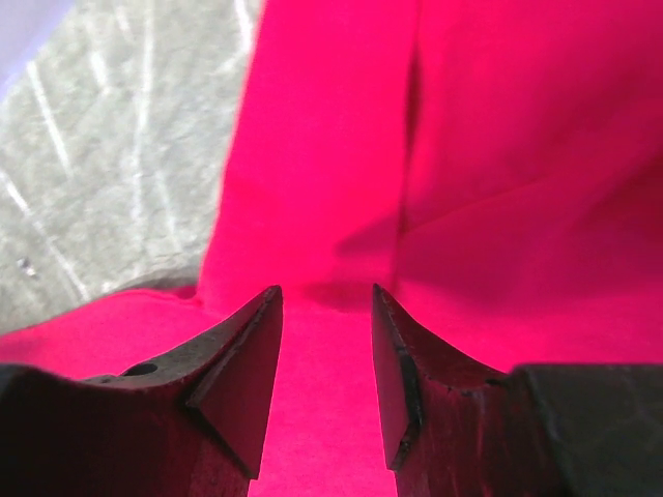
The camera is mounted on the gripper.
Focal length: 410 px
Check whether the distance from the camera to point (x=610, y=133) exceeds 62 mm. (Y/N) Y.
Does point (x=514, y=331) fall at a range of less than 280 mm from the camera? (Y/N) Y.
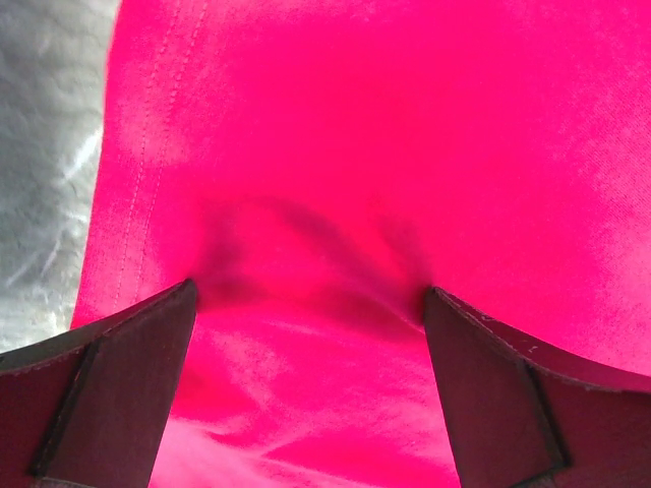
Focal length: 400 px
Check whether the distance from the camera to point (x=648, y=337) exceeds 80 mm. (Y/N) Y.
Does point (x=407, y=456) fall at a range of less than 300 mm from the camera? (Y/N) Y.
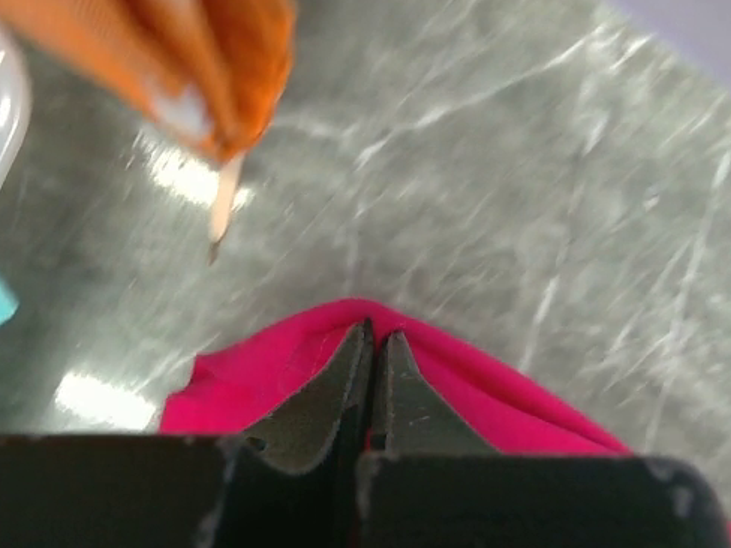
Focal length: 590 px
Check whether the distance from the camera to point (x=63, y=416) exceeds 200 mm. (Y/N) Y.
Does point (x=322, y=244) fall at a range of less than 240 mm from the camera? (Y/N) N.
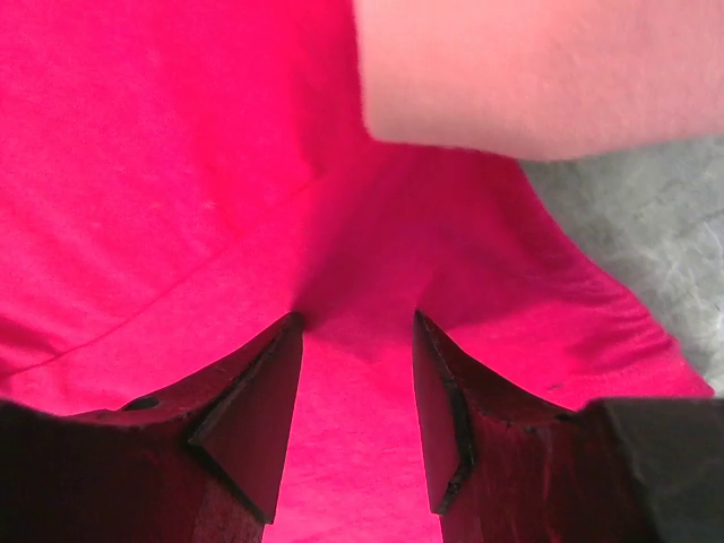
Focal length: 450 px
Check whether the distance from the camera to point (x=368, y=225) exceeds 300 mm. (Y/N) N.
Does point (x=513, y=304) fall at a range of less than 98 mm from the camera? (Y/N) N.
